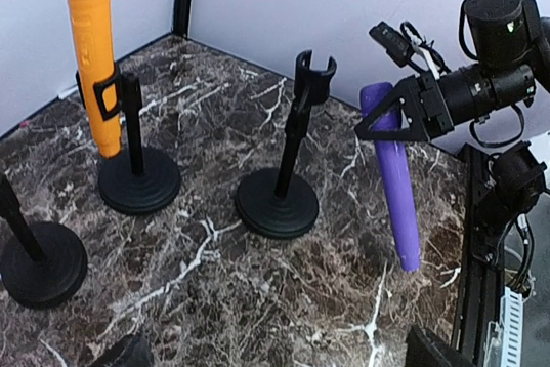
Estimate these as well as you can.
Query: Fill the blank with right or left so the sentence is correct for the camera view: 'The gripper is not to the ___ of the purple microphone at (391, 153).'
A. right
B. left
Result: A
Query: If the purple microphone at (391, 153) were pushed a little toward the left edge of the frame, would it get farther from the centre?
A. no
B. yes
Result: A
